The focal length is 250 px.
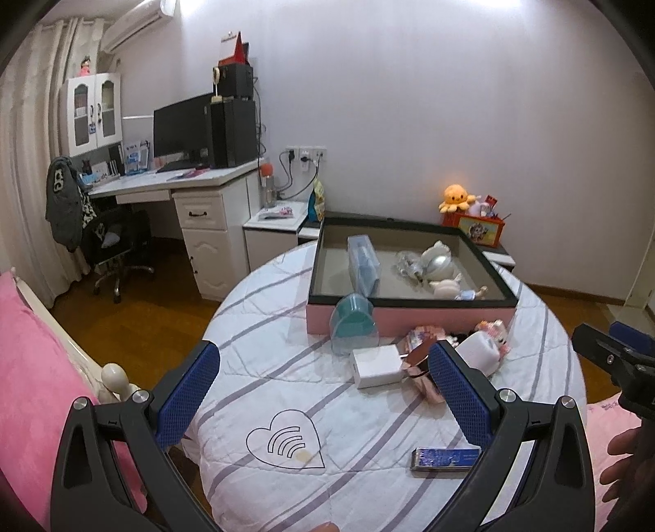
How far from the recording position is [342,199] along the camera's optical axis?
1.467 m

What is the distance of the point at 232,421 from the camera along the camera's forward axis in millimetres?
193

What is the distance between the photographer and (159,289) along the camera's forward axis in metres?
1.454

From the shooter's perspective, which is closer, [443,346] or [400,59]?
[443,346]

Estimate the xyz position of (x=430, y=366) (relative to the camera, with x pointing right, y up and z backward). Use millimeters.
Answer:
(50, -45, -103)

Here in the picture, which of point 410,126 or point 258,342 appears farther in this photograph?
point 410,126

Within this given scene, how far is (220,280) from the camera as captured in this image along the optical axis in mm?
1299

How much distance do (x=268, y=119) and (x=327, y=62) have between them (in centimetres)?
48.7

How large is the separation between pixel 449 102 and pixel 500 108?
0.333m

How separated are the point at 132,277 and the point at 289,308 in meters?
1.853

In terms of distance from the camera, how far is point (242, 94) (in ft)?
3.413

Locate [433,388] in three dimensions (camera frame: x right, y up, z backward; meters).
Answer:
(0.105, -0.112, -0.202)

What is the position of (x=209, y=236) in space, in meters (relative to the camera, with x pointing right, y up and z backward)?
(-0.546, 0.160, -1.146)

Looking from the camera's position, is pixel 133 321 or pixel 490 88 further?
pixel 133 321

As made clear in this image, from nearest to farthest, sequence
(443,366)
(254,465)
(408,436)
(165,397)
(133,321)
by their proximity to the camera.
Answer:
(165,397), (443,366), (254,465), (408,436), (133,321)

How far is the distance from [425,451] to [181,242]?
2.179m

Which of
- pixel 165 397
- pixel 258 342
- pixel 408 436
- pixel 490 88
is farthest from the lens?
pixel 490 88

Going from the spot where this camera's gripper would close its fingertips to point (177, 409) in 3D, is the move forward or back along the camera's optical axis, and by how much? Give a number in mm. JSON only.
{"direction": "back", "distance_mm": 65}

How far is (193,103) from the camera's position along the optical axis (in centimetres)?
112.7

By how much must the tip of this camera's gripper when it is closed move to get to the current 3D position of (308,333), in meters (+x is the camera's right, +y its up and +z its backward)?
(-0.015, -0.042, -0.166)

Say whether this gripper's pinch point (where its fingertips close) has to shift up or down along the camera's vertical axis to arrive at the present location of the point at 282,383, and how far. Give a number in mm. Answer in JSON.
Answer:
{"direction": "down", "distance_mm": 80}

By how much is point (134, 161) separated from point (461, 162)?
93.91 inches

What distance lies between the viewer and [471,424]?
0.205 ft

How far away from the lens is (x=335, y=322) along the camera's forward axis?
25.7 centimetres

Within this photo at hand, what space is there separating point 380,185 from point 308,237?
53.7 cm

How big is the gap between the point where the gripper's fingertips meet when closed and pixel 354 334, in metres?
0.129

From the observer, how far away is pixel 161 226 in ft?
6.118
